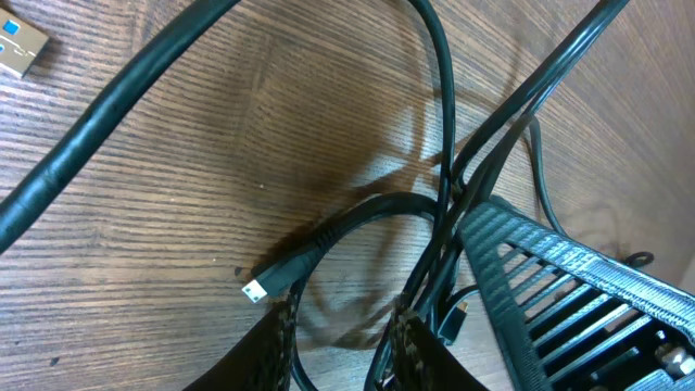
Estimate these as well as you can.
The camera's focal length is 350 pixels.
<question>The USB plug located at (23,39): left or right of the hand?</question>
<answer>left</answer>
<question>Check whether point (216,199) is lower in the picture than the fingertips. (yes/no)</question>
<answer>no</answer>
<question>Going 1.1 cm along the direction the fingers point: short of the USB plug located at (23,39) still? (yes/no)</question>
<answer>yes</answer>
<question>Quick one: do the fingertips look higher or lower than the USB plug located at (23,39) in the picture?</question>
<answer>lower</answer>
